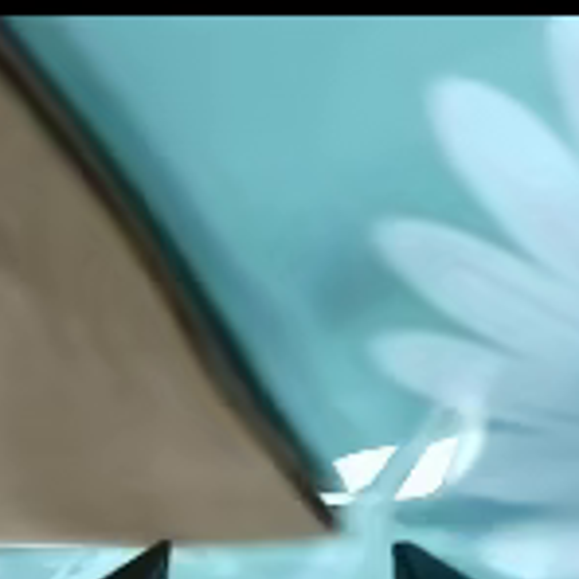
Of the spot at (514, 60) and the spot at (56, 534), the more remote from the camera is the spot at (56, 534).
The spot at (557, 103) is at a depth of 12.4 cm.
Measured from the camera, the farther of the spot at (279, 162) and the spot at (21, 400) is the spot at (21, 400).
